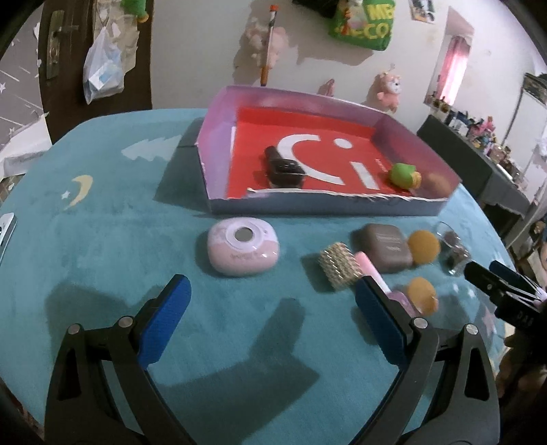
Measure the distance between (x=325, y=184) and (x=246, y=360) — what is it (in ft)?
0.649

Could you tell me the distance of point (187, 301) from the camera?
10.5 centimetres

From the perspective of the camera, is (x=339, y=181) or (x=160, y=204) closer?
(x=160, y=204)

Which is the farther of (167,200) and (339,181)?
(339,181)

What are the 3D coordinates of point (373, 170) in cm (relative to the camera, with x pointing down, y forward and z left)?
(-7.2, 28.7, -15.3)

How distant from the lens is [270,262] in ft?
0.470

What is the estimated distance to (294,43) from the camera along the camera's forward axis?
32.66 inches

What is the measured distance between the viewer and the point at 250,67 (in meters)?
0.935

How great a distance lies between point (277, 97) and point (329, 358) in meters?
0.351

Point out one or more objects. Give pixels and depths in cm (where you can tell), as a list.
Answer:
- grey case (385, 247): 16.2 cm
- bead roll (340, 269): 14.1 cm
- pink case (243, 247): 13.8 cm
- shallow cardboard box (219, 144)
- black watch (284, 168): 20.6 cm
- green toy (403, 175): 24.4 cm

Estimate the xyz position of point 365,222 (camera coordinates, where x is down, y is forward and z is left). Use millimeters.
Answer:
(4, 206, -98)

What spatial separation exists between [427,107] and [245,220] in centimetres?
160.7

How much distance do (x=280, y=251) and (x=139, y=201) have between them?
0.145 metres

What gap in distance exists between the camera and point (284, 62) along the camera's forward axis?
0.915 m

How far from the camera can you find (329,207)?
0.186m

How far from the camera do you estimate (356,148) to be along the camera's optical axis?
0.330 metres

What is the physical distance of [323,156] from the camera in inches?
11.38

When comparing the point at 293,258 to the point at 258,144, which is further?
the point at 258,144
